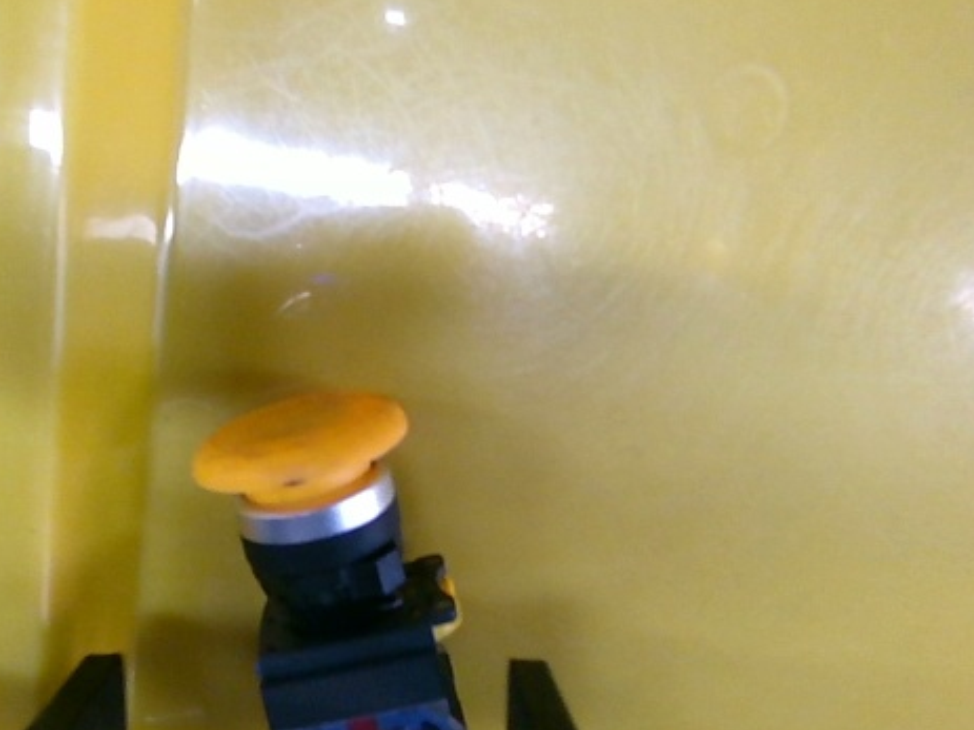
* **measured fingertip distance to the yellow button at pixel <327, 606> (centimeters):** 3
